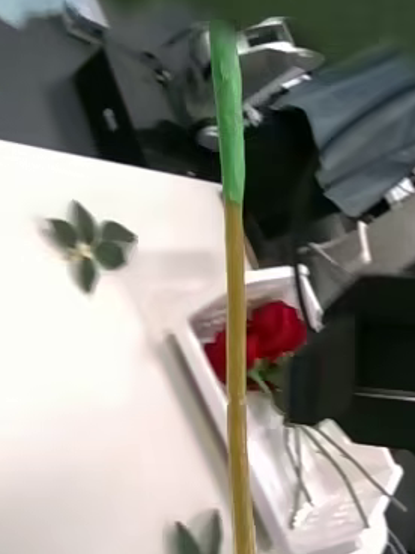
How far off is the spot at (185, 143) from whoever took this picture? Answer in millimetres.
2527 mm
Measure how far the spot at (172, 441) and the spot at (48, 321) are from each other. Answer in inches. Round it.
8 in
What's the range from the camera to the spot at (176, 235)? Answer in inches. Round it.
36 in
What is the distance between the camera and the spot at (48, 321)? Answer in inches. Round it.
24 in
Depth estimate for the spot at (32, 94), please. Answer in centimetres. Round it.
216 cm
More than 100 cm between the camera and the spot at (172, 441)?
No
